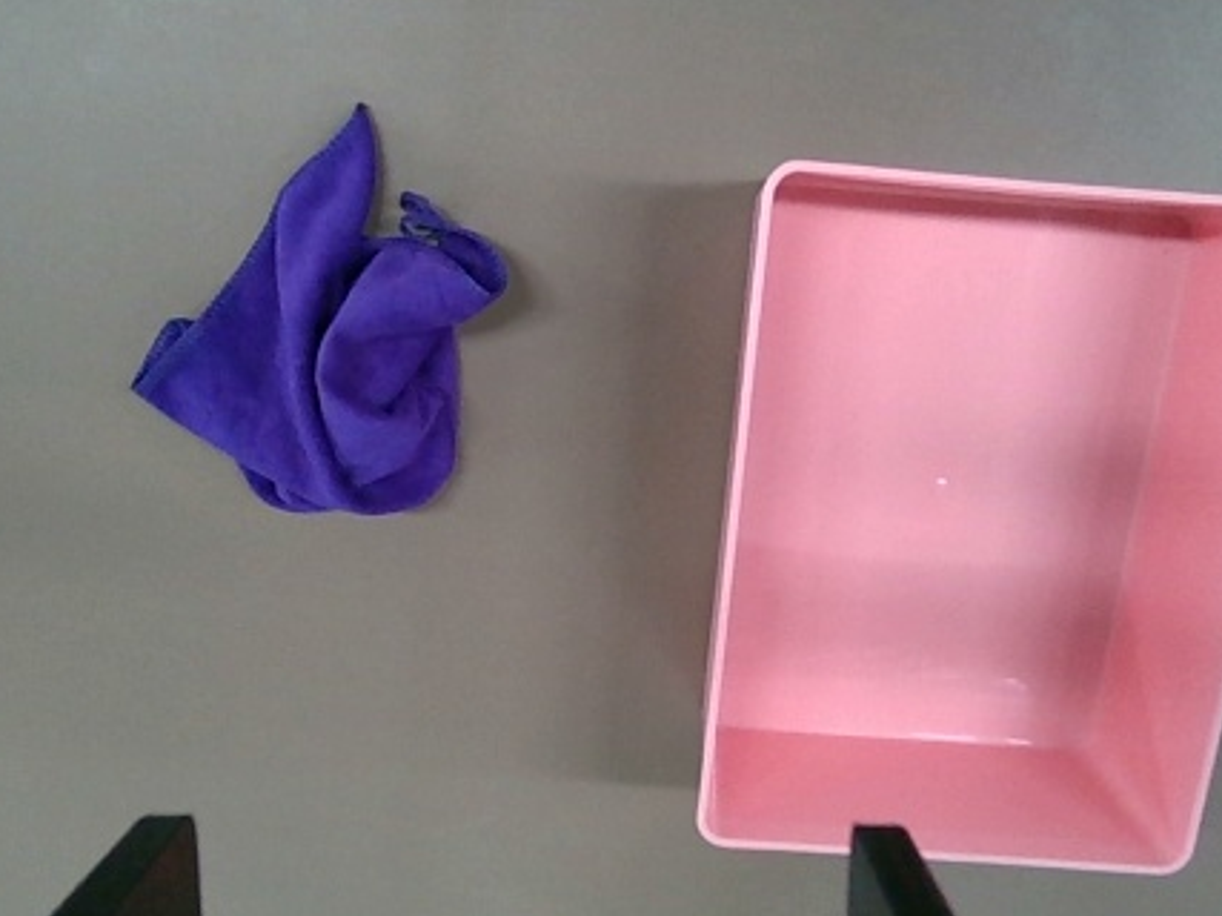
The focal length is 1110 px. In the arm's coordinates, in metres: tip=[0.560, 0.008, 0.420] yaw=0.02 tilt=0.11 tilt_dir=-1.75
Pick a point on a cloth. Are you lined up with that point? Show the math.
Cloth: pixel (339, 350)
Spot straight below the gripper: (596, 372)
Gap right in the picture ≈ -0.122 m
Gap up in the picture ≈ 0.020 m
Picture right, in the arm's axes = (cos(yaw), sin(yaw)) = (cos(0.02), sin(0.02)) = (1.000, 0.020)
Picture up, in the arm's axes = (-sin(yaw), cos(yaw)) = (-0.020, 1.000)
Move = gap right × picture right + gap up × picture up = -0.122 × (1.000, 0.020) + 0.020 × (-0.020, 1.000) = (-0.122, 0.018) m
Target = tip + move = (0.560, 0.008) + (-0.122, 0.018) = (0.438, 0.026) m
Length of the move = √((-0.122)² + 0.018²) = 0.123 m
Lined up (within 0.02 m)? 0.123 ≥ 0.02, so no
